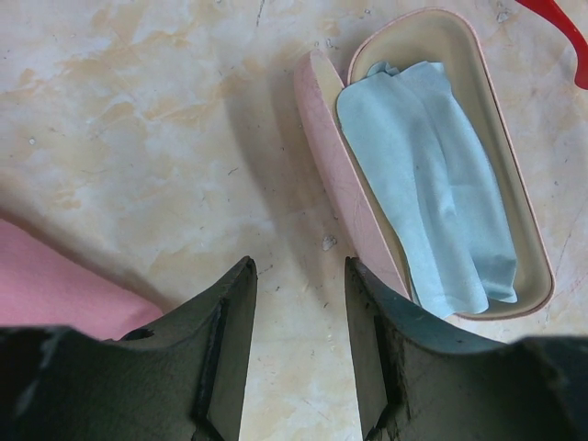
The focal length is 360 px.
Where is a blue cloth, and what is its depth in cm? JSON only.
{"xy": [411, 137], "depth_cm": 17.9}
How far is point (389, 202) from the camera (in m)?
0.187
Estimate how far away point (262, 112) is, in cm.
17.5
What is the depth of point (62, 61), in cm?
14.9
